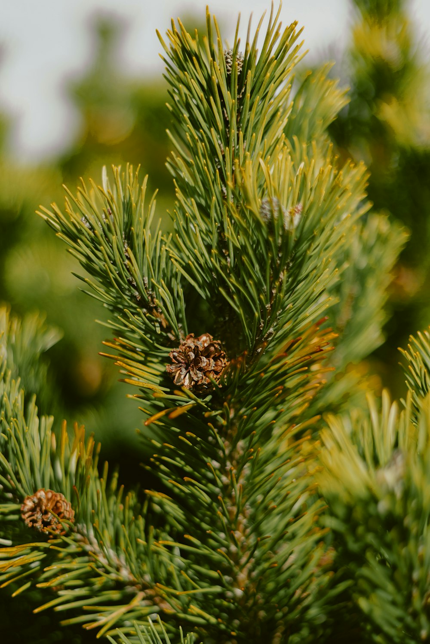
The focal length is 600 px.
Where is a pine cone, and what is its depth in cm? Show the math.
Location: (197, 363)
Edge pixels: (175, 382), (219, 342)
Size in pixels = sqrt((219 - 175)^2 + (382 - 342)^2) = 59 px
Actual size: about 3.4 cm
Distance from the camera = focal length * actual size / size in pixels = 600 * 3.4 / 59 = 34.6 cm
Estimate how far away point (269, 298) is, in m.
0.317
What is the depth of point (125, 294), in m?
0.345
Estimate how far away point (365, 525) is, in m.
0.261
